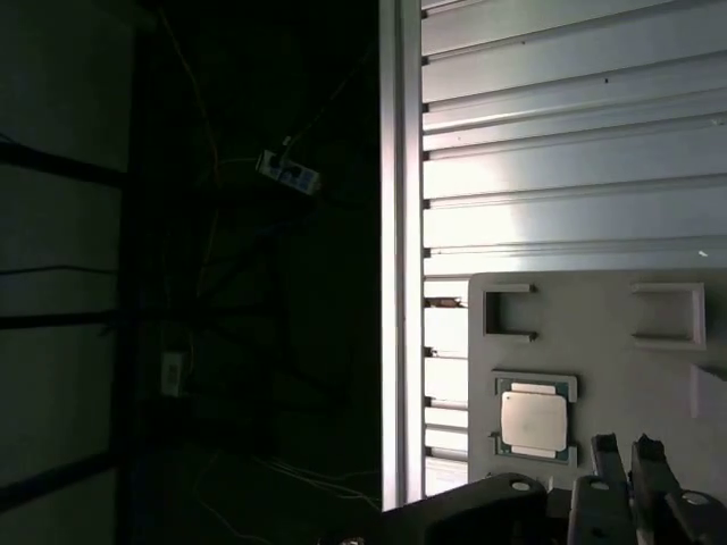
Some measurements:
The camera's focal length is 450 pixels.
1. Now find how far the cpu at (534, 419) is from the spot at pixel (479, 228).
It's about 0.134m.
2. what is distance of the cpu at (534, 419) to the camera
About 0.290m.
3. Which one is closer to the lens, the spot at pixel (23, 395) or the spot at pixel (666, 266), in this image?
It's the spot at pixel (666, 266).
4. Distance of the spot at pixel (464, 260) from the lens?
It's 0.327m away.
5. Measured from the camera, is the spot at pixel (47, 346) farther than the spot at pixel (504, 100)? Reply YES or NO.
YES
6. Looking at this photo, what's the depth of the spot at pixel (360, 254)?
The depth is 1.242m.
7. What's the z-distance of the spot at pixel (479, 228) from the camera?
Its depth is about 0.323m.
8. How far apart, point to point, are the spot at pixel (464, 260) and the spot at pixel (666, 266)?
Around 0.127m.
